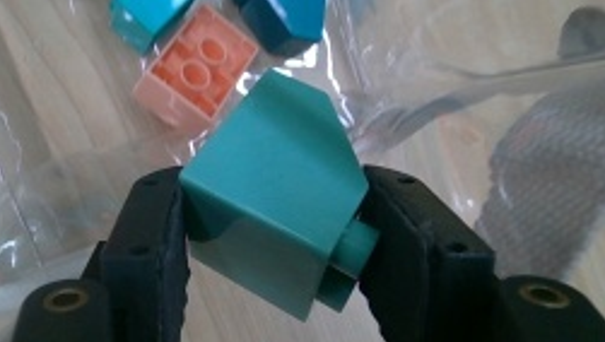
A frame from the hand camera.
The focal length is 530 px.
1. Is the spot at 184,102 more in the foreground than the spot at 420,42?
Yes.
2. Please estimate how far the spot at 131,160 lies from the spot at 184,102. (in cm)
4.5 cm.
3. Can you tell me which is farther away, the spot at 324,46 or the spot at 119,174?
The spot at 324,46.
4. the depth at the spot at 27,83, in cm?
20.1 cm.
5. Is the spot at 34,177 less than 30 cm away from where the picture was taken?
Yes.
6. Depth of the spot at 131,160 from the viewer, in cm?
21.7 cm.
